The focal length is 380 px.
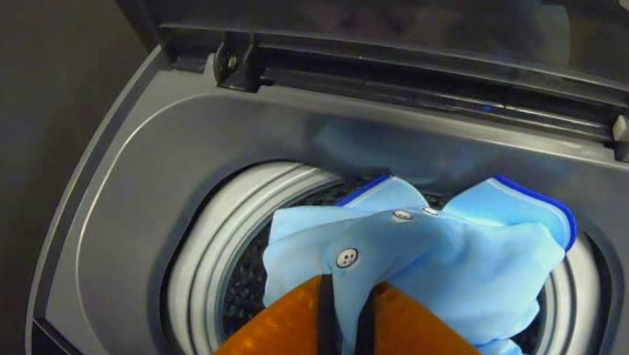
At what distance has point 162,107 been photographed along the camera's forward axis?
0.681 feet

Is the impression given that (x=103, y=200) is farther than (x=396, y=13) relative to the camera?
Yes

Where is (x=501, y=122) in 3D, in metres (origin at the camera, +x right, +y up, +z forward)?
(0.092, 0.029, 0.171)

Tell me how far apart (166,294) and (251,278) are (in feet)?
0.208

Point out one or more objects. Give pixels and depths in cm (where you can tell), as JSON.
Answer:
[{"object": "top-loading washing machine", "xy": [120, 209], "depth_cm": 20.6}, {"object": "light blue shirt", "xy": [454, 250]}]

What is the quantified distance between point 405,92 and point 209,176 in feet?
0.465

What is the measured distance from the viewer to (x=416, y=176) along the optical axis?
0.700 ft

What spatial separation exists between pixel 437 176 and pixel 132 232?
0.601ft

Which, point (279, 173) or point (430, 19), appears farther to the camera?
point (279, 173)

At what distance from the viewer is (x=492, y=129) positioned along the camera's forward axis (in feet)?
0.558

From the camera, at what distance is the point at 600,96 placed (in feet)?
0.474

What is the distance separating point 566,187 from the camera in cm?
17.3

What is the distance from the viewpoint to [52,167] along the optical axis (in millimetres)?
210

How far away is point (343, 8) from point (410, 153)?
0.298 ft

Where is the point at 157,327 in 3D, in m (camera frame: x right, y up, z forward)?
(-0.104, -0.116, 0.222)

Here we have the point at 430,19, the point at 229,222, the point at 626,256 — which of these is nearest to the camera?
the point at 430,19

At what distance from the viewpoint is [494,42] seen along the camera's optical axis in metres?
0.146

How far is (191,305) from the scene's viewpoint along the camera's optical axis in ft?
0.772
